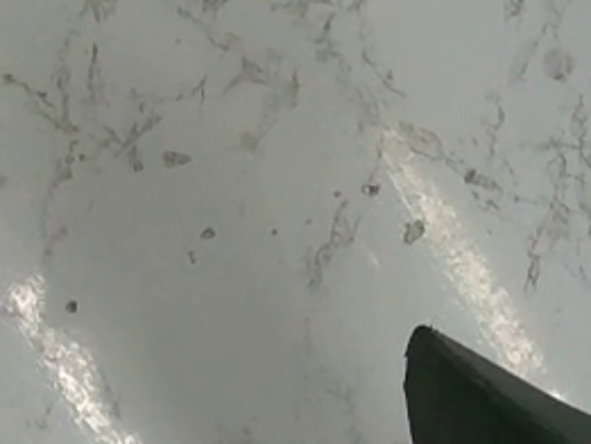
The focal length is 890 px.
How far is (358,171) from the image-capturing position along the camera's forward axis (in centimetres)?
38.0

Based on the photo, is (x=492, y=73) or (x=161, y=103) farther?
(x=492, y=73)

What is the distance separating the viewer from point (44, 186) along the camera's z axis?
1.170 feet

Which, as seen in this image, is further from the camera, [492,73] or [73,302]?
[492,73]

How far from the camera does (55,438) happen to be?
35.9 cm

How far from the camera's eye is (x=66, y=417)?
1.181 feet

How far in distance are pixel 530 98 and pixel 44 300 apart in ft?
0.725

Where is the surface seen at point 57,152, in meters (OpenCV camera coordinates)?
(-0.098, -0.029, 0.357)

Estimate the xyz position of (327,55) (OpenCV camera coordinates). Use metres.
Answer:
(0.012, -0.069, 0.377)

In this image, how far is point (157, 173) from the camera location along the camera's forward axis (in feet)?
1.198

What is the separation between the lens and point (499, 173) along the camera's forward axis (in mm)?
391

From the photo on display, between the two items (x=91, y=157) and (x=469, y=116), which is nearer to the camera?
(x=91, y=157)

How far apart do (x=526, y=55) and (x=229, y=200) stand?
0.139m

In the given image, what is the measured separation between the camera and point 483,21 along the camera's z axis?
389 mm

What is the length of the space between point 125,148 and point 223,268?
0.064 meters

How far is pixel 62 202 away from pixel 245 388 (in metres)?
0.109

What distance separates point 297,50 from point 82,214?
112 millimetres

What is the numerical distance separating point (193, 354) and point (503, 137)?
15.9 centimetres

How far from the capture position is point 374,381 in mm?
383

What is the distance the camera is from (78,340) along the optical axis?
0.360 m

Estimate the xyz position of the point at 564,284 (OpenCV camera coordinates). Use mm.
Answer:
(112, 27, 397)
